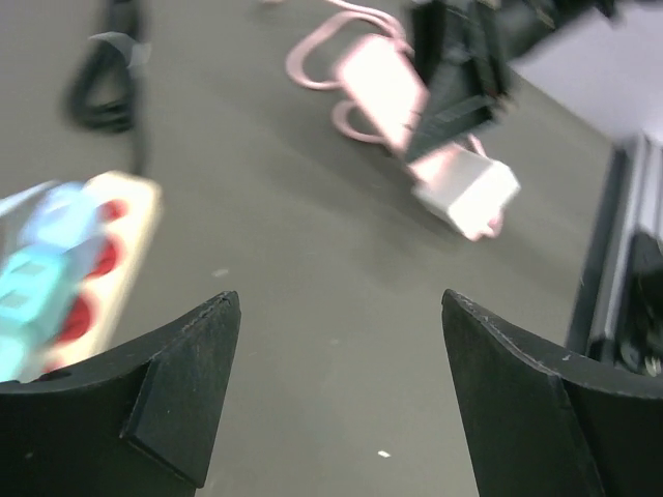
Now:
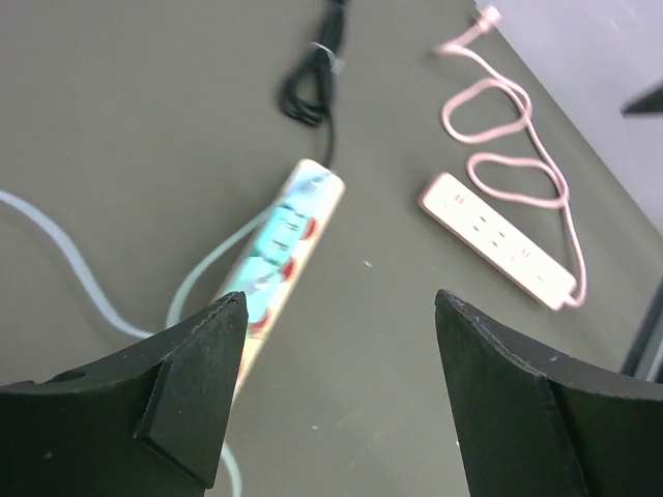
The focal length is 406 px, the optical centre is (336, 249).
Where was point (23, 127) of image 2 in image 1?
out of view
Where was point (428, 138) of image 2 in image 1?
[278, 98]
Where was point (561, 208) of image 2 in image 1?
hidden
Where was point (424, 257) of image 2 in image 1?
[294, 237]
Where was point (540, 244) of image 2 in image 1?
hidden
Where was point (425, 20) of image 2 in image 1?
out of view
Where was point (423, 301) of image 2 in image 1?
[302, 290]
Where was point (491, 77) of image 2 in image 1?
[346, 9]
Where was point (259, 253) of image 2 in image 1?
out of view
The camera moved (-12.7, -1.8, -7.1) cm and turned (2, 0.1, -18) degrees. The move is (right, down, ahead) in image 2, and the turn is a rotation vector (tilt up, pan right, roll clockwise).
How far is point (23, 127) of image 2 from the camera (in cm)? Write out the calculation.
Same point in image 1: out of view, so can't triangulate
Depth by eye ≈ 30.5 cm
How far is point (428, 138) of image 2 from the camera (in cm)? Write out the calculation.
Same point in image 1: (278, 98)
Lens distortion: small
Without the rotation = (278, 98) rotated by (-2, -0.1, 18) degrees = (325, 103)
Shift in x = 325 - 428 = -103 px
Pixels from centre = 325 - 336 = -11 px
Depth = (focal length · move right - pixels from centre · move ahead) / shift = (406 · (-12.7) - (-11) · (-7.1)) / (-103) = (-5156.2 - 78.1) / (-103) = -5234.3 / (-103) = 50.8 cm
